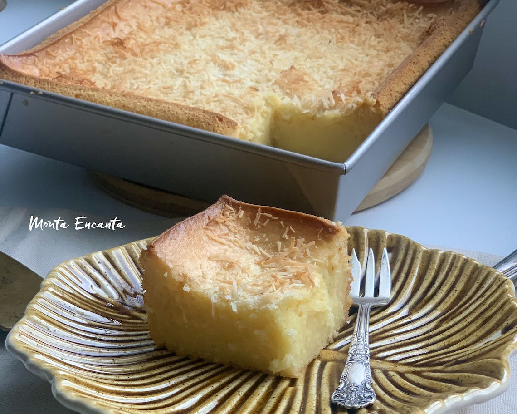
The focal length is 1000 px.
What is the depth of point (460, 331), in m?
0.459
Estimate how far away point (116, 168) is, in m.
0.593
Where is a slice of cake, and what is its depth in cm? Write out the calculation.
Position in the image: (248, 285)
Opposite edges: (143, 287), (349, 284)
Size in the image = √((349 − 143)² + (287 − 284)²) = 206 px
True size ≈ 9.5 cm
Depth = focal length × true size / size in the image = 1000 × 9.5 / 206 = 46.1 cm
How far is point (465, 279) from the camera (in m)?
0.485
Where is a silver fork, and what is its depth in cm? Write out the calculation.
Position in the image: (358, 344)
Opposite edges: (351, 406), (373, 251)
Size in the image = √((373 − 351)² + (406 − 251)²) = 157 px
True size ≈ 7.2 cm
Depth = focal length × true size / size in the image = 1000 × 7.2 / 157 = 45.9 cm
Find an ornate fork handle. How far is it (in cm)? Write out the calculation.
Position in the image: (357, 367)
Opposite edges: (352, 407), (365, 304)
Size in the image = √((365 − 352)² + (407 − 304)²) = 104 px
True size ≈ 4.6 cm
Depth = focal length × true size / size in the image = 1000 × 4.6 / 104 = 44.2 cm
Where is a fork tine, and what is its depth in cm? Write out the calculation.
Position in the image: (384, 277)
Opposite edges: (384, 247), (384, 298)
Size in the image = 298 − 247 = 51 px
True size ≈ 2.5 cm
Depth = focal length × true size / size in the image = 1000 × 2.5 / 51 = 49.0 cm
